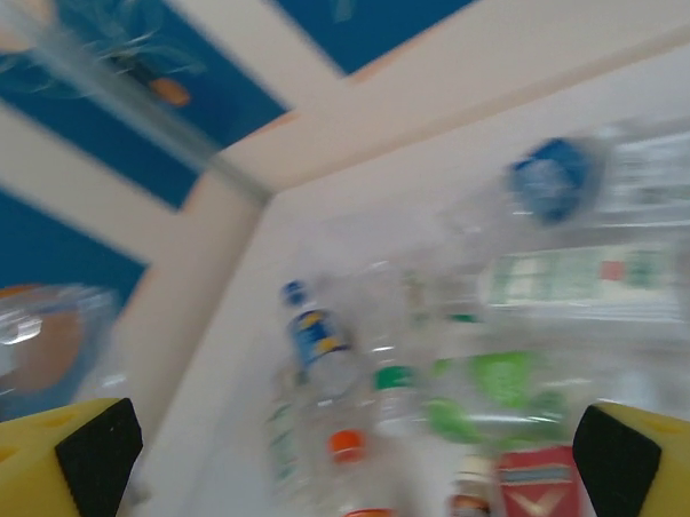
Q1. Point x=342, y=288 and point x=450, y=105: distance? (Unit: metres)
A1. Looks like 0.263 metres.

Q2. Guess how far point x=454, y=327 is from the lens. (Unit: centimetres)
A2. About 38.0 centimetres from the camera.

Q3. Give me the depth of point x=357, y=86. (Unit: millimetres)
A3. The camera is 583 millimetres from point x=357, y=86.

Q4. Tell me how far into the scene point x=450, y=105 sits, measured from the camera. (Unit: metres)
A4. About 0.553 metres.

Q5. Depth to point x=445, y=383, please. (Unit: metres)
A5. Estimated at 0.313 metres.

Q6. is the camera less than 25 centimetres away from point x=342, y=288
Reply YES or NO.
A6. NO

